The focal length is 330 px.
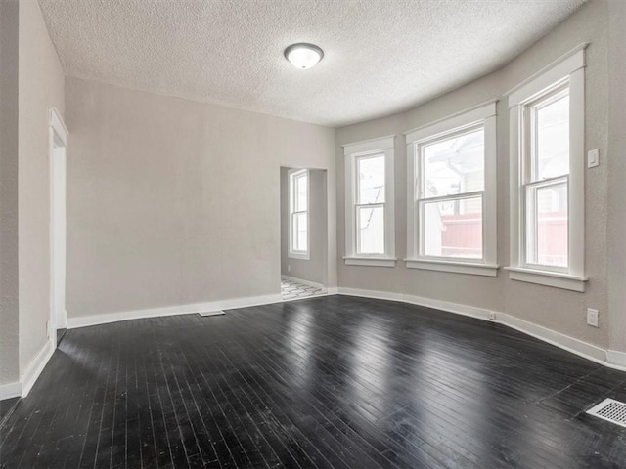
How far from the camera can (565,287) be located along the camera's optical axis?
9.91 feet

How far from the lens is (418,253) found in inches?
195

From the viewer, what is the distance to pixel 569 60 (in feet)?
9.68

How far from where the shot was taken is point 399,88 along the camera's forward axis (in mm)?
4301

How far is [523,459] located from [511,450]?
7cm

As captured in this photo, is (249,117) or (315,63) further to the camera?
(249,117)

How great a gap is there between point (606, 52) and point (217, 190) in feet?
14.6

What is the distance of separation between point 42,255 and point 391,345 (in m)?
3.23

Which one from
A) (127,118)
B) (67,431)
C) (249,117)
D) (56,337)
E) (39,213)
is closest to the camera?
(67,431)

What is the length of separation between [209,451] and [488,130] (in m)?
4.26

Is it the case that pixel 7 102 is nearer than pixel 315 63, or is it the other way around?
pixel 7 102

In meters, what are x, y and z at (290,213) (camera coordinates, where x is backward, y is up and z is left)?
(-7.51, 0.48, 0.51)

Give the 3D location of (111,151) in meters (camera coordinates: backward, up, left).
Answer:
(-4.09, 1.04, 2.52)

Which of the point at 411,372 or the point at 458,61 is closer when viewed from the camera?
the point at 411,372

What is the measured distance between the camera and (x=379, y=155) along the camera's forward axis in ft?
18.0

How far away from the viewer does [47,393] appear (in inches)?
89.5

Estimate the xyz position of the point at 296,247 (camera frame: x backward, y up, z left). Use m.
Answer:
(-7.39, -0.30, 0.37)

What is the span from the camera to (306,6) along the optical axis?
272cm

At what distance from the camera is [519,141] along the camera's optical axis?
3.57 m

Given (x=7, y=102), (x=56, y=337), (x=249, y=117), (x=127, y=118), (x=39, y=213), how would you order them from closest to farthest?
1. (x=7, y=102)
2. (x=39, y=213)
3. (x=56, y=337)
4. (x=127, y=118)
5. (x=249, y=117)

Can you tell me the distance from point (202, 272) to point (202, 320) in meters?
0.79

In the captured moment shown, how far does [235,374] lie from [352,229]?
3.61 metres

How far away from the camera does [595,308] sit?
278cm
